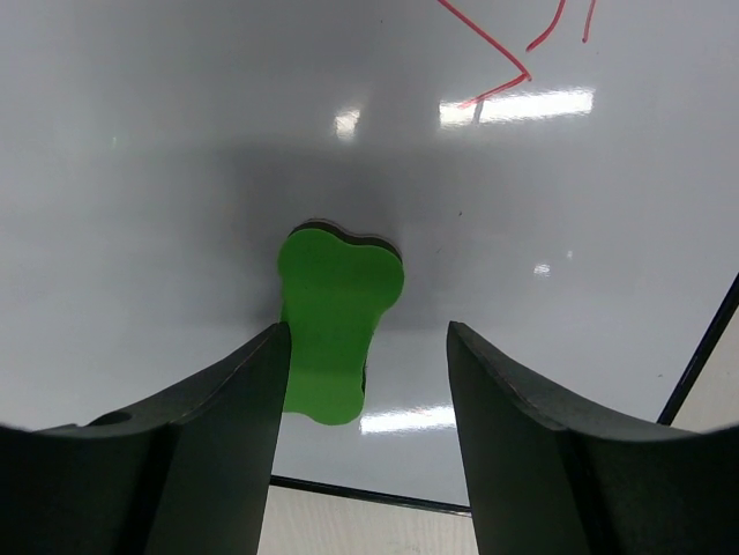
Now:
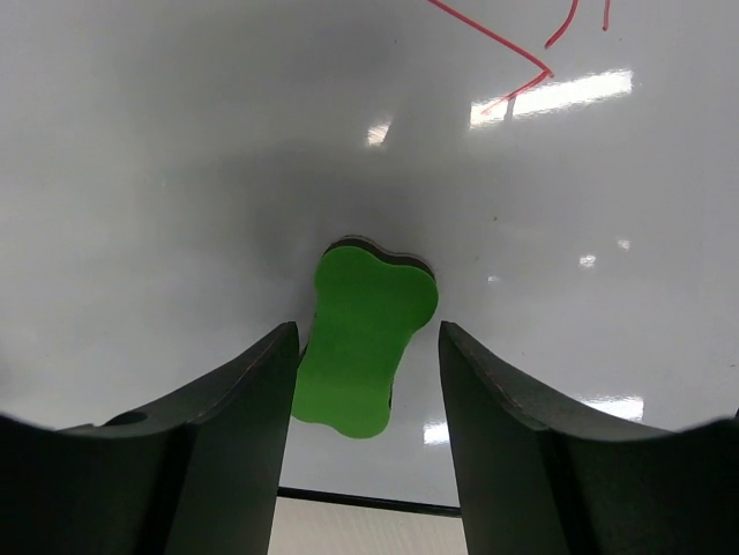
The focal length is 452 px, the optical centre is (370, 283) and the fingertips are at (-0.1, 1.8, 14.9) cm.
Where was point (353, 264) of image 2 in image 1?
[318, 246]
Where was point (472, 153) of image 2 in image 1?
[444, 147]
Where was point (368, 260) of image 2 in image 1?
[333, 243]
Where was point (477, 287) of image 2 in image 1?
[438, 280]
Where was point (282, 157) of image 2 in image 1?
[248, 135]
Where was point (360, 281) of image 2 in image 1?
[322, 263]
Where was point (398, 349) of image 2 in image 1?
[367, 332]
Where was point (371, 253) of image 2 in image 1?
[335, 235]
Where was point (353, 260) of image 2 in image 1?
[318, 243]
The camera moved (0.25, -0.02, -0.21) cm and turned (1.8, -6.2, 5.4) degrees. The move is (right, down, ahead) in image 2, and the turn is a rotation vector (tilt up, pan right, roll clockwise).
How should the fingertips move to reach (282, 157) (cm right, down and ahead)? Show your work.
Match in image 1: (248, 135)
Lens distortion: small
Corrected for the turn = (248, 135) rotated by (-1.8, 6.2, -5.4) degrees = (288, 163)
Parallax in x = 288 − 282 = 6 px, too small to triangulate
Depth ≈ 15.3 cm
Right of the camera = (x − centre x) × depth / focal length = (282 − 370) × 15.3 / 452 = -3.0 cm
Down from the camera = (y − centre y) × depth / focal length = (157 − 283) × 15.3 / 452 = -4.3 cm
Offset = (right, down, depth) − fingertips = (-3.0, -4.3, 15.3) − (-0.1, 1.8, 14.9) = (-2.9, -6.1, 0.4) cm
Would closing now pinch that exact spot? no
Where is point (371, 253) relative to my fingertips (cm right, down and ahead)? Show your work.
Match in image 1: (335, 235)
Lens distortion: small
Corrected for the turn = (335, 235) rotated by (-1.8, 6.2, -5.4) degrees = (380, 251)
Parallax in x = 380 − 371 = 9 px, too small to triangulate
Depth ≈ 15.0 cm
Right of the camera = (x − centre x) × depth / focal length = (371 − 370) × 15.0 / 452 = 0.0 cm
Down from the camera = (y − centre y) × depth / focal length = (253 − 283) × 15.0 / 452 = -1.0 cm
Offset = (right, down, depth) − fingertips = (0.0, -1.0, 15.0) − (-0.1, 1.8, 14.9) = (0.1, -2.8, 0.1) cm
Would closing now pinch that exact spot? no
